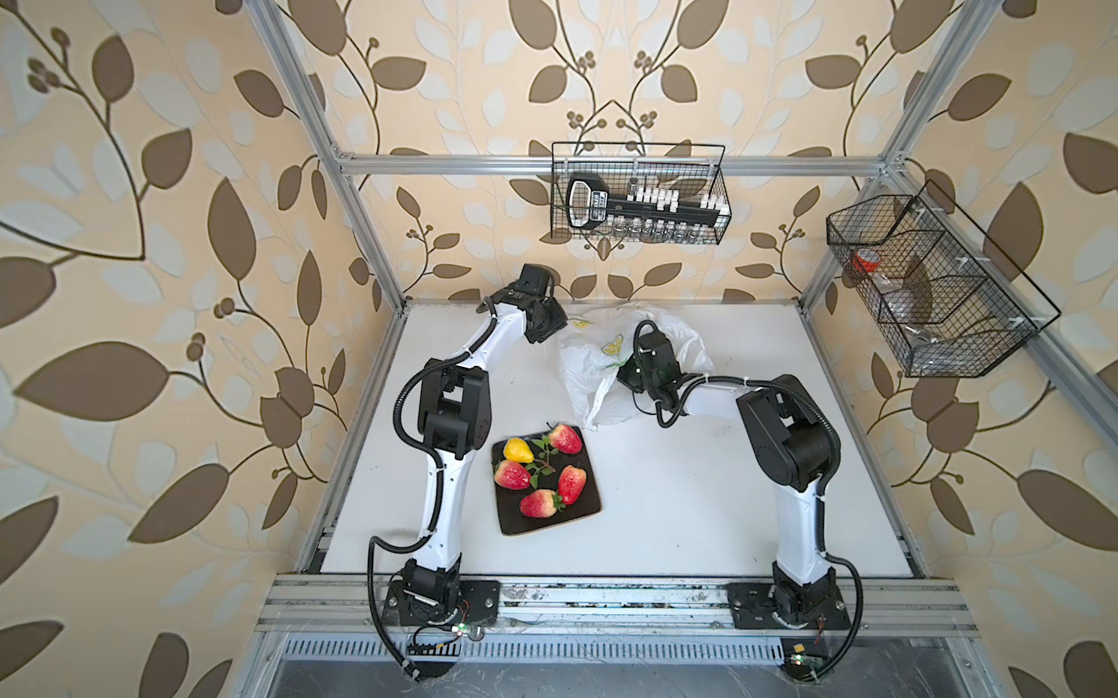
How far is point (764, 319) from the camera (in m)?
1.208
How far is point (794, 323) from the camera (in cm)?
119.3
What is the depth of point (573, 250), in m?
1.136
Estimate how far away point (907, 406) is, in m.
0.893
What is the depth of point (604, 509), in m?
0.868
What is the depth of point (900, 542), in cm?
82.4
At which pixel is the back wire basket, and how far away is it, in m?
(605, 202), 0.853 m
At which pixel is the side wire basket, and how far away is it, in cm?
(948, 304), 74.3 cm
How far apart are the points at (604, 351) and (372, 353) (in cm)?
67.3
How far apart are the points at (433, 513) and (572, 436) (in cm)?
35.5
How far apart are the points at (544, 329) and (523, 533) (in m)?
0.408
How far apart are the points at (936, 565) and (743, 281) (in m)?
0.748
